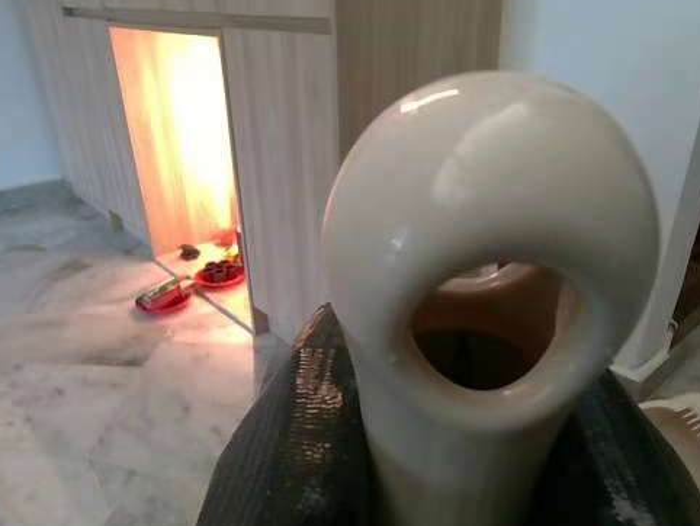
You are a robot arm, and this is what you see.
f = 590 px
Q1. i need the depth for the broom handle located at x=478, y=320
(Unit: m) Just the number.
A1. 0.066

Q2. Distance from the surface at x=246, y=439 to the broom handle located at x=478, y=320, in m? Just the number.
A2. 0.029

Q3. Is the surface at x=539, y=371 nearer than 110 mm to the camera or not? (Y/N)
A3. Y.

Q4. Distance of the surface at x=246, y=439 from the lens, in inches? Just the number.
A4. 2.6

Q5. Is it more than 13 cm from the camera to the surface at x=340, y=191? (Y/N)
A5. N.

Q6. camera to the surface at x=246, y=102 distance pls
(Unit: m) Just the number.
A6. 1.253

